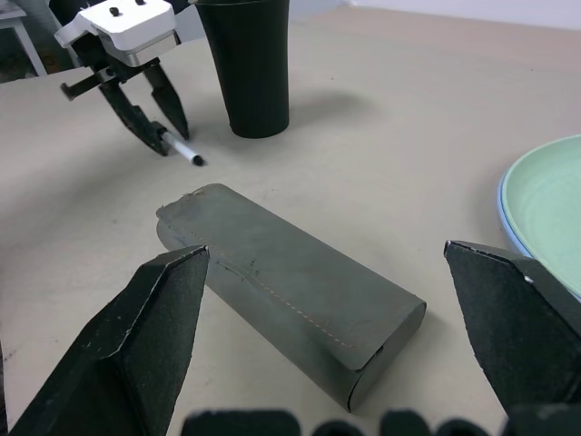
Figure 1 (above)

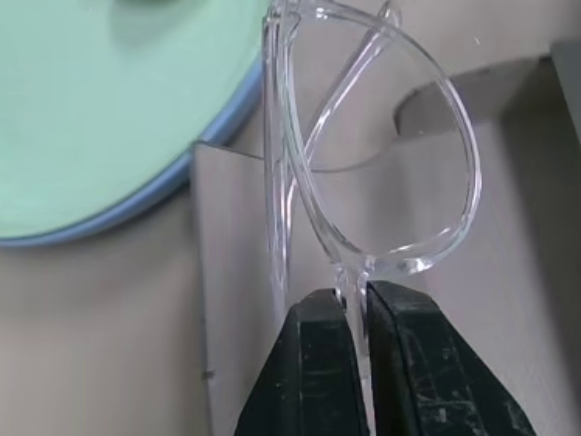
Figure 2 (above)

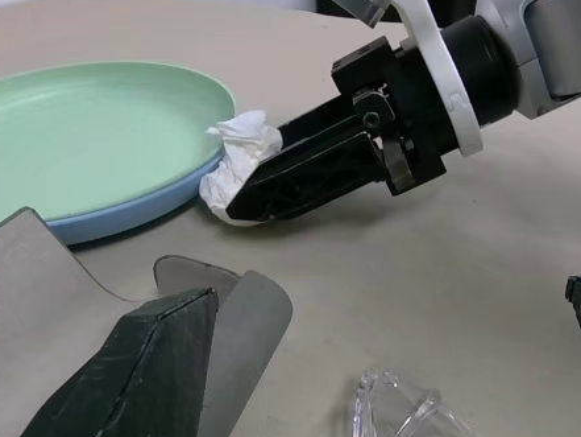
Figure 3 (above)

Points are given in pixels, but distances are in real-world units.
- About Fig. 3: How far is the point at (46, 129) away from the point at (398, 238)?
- around 252 millimetres
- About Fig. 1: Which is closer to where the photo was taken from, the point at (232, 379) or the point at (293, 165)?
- the point at (232, 379)
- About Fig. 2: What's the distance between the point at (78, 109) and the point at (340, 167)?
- around 109 millimetres
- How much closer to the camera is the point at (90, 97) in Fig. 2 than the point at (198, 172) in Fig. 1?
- 60 millimetres
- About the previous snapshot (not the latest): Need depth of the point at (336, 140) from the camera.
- around 194 millimetres
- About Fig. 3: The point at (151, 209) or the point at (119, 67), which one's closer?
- the point at (151, 209)
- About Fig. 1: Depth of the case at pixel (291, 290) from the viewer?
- around 158 millimetres
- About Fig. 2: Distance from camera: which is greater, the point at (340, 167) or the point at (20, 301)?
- the point at (20, 301)
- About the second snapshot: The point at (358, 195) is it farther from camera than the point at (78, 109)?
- no
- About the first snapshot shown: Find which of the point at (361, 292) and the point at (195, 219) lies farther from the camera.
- the point at (195, 219)
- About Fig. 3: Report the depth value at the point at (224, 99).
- around 361 millimetres
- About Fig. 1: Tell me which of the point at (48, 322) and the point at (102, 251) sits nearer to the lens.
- the point at (48, 322)
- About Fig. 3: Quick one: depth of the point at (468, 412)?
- around 174 millimetres
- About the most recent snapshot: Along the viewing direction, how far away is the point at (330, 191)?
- around 243 millimetres
